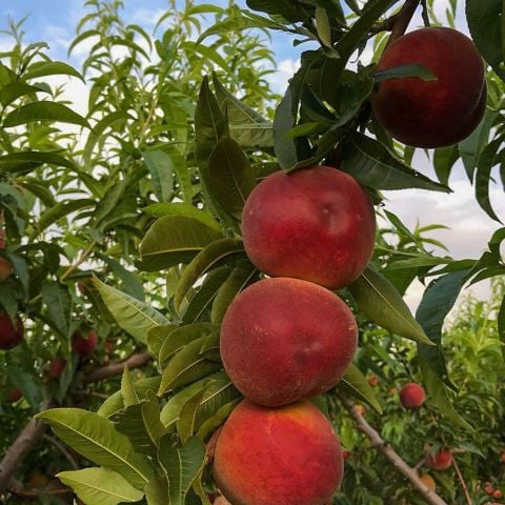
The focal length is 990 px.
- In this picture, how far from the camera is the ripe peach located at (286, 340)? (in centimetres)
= 56.9
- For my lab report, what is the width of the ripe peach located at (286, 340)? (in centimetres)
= 7.1
